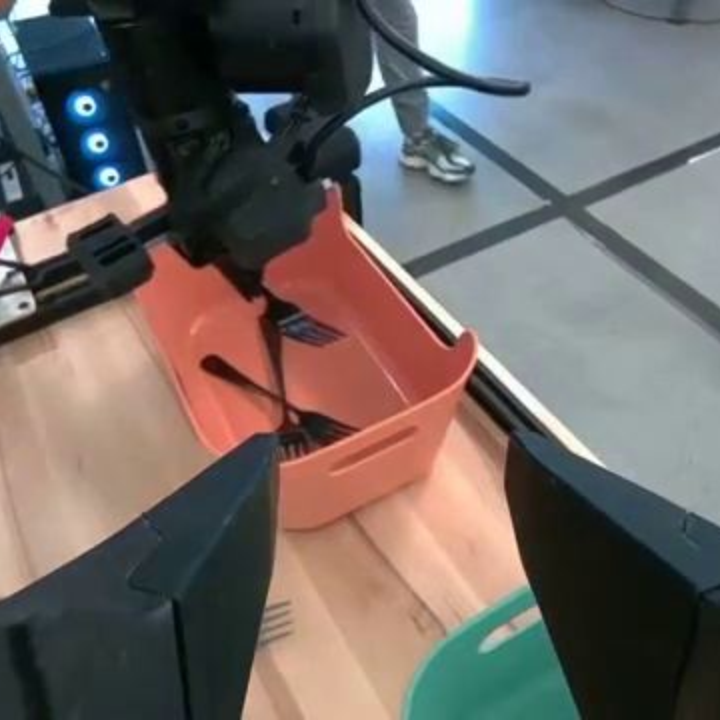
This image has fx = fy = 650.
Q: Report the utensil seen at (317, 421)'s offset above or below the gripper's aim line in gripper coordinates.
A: down: 17.4 centimetres
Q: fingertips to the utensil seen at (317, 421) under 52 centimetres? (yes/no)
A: yes
